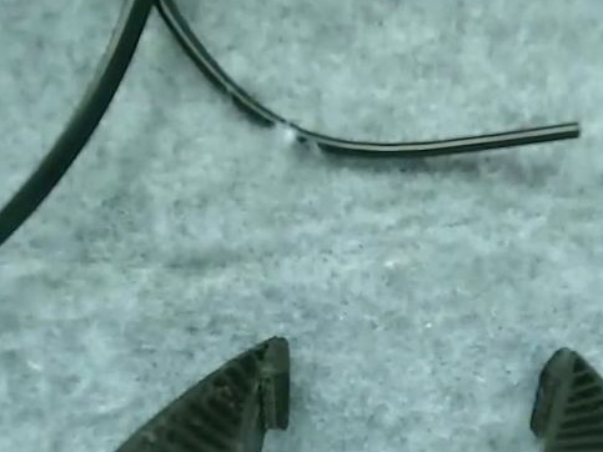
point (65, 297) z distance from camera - 12.9 centimetres.
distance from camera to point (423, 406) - 11.7 centimetres.
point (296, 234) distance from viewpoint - 12.3 centimetres.
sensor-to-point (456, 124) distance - 12.1 centimetres.
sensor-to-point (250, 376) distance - 10.6 centimetres.
